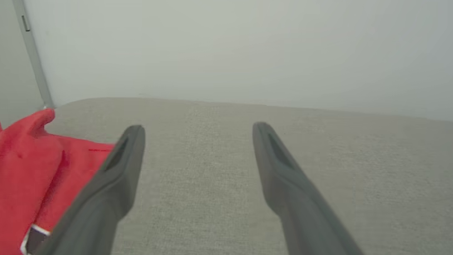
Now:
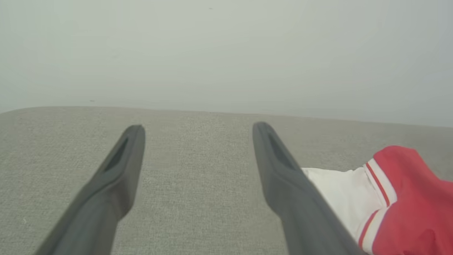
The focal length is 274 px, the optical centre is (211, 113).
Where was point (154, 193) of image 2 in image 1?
[220, 176]
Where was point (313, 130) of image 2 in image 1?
[375, 125]
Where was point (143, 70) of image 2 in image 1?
[197, 64]
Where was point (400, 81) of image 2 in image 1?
out of view
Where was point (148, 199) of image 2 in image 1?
[214, 181]
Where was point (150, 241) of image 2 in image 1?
[220, 219]
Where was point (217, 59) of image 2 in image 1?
[271, 54]
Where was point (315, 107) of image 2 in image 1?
[372, 104]
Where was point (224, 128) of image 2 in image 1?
[282, 119]
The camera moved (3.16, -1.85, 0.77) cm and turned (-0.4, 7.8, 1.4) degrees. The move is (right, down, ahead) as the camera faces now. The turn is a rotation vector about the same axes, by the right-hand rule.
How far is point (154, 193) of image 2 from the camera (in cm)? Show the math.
In image 1: (220, 176)
Lens distortion: small
With the camera's turn undone = (220, 176) rotated by (0.4, -7.8, -1.4) degrees = (184, 174)
Shift in x = 184 - 154 = 30 px
Pixels from centre = 184 - 211 = -27 px
Depth = (focal length * move right - pixels from centre * move ahead) / shift = (274 * 3.16 - (-27) * 0.77) / 30 = (865.84 - (-20.79)) / 30 = 886.63 / 30 = 29.6 cm
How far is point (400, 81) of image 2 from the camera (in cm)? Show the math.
In image 1: out of view, so can't triangulate
Depth by eye ≈ 63.7 cm
